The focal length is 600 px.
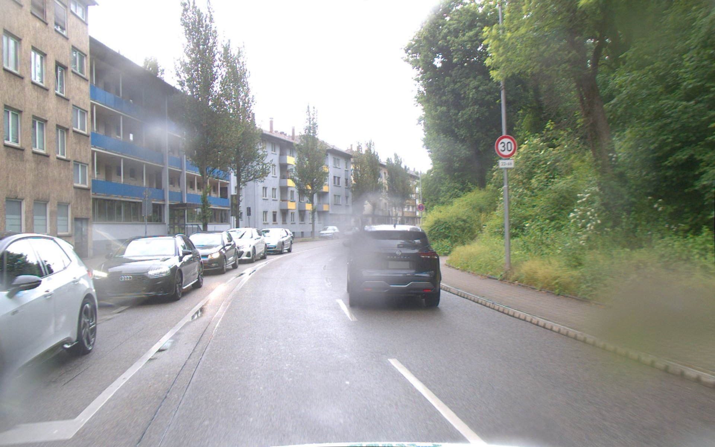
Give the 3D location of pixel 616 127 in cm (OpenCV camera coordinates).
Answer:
(665, -232, 1582)

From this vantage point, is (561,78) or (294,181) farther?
(294,181)

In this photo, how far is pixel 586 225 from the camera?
606 inches

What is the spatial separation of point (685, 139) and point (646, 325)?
7396mm

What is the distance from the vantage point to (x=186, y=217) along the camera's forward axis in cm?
4948

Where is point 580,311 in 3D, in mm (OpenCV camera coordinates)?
(3722, 1499, 10319)

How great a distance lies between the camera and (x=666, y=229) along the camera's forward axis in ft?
47.9

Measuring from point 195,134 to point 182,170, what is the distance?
10.5 m

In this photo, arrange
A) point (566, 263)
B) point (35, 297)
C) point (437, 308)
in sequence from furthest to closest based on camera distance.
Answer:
1. point (566, 263)
2. point (437, 308)
3. point (35, 297)

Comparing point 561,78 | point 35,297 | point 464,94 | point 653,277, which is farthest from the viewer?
point 464,94

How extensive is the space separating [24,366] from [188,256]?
8.52 m

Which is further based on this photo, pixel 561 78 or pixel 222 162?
pixel 222 162

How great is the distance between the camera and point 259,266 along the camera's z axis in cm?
2394

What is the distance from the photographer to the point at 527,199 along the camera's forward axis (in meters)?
22.3

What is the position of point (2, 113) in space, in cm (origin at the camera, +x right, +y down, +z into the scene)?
(-1403, -394, 2337)

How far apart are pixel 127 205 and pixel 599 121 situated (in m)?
35.1

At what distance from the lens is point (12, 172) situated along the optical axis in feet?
78.7

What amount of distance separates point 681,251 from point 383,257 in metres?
6.15

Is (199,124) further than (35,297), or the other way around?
(199,124)

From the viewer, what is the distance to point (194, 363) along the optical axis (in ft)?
23.2

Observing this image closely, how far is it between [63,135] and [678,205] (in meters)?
26.2

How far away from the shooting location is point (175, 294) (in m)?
12.8

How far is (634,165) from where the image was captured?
1754 centimetres
